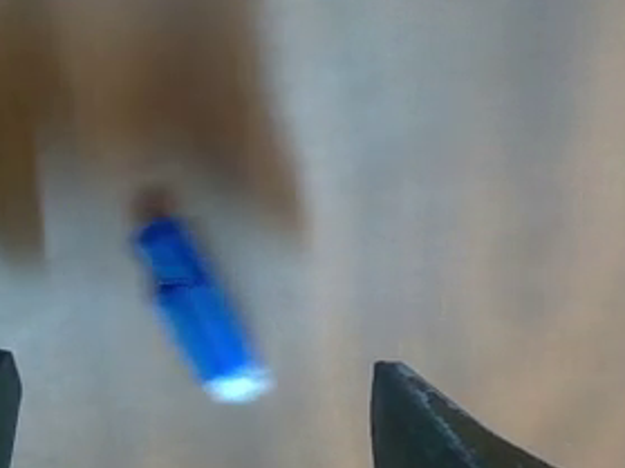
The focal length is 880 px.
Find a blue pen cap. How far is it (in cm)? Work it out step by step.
Position in the image: (202, 319)
Endpoints: (145, 222), (246, 399)
Size in pixels = sqrt((246 - 145)^2 + (399 - 222)^2) = 204 px
Real size ≈ 4.1 cm
Distance = focal length * real size / size in pixels = 880 * 4.1 / 204 = 17.7 cm
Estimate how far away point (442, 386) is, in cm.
19.7
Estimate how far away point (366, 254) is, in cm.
17.9
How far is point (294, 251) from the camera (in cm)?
17.6
